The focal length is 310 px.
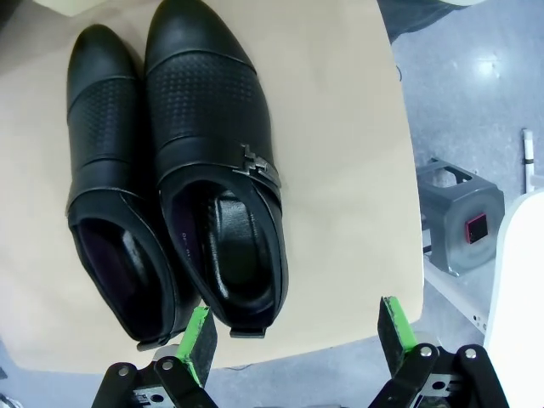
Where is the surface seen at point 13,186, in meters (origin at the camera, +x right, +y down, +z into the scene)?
(-0.291, -0.031, 0.277)

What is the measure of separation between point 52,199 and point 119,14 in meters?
0.20

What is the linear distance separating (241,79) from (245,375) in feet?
4.74

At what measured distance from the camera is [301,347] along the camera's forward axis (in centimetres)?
28.8

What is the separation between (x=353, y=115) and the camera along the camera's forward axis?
0.23 metres

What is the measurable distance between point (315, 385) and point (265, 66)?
1.49 m

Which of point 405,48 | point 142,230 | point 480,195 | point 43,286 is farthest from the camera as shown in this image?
point 405,48

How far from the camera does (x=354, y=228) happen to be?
0.835 ft

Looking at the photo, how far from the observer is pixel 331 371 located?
1318 millimetres

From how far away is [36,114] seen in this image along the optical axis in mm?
253

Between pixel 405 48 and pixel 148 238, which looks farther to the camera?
pixel 405 48

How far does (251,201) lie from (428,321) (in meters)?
1.41

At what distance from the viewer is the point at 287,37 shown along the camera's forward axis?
0.22m

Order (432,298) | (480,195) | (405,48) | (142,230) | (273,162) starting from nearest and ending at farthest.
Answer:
(142,230) < (273,162) < (480,195) < (405,48) < (432,298)

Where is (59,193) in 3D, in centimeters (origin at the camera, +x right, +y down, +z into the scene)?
(-21.0, -2.1, 27.2)

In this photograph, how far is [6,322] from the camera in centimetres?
33.4

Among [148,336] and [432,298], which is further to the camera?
[432,298]

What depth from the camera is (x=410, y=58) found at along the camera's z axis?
3.230ft

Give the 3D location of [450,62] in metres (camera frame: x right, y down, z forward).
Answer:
(0.743, -0.598, 0.967)

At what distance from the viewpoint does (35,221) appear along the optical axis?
284 millimetres

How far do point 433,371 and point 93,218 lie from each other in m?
0.20

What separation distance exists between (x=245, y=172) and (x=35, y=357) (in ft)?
1.46

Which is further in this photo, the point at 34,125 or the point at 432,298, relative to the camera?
the point at 432,298
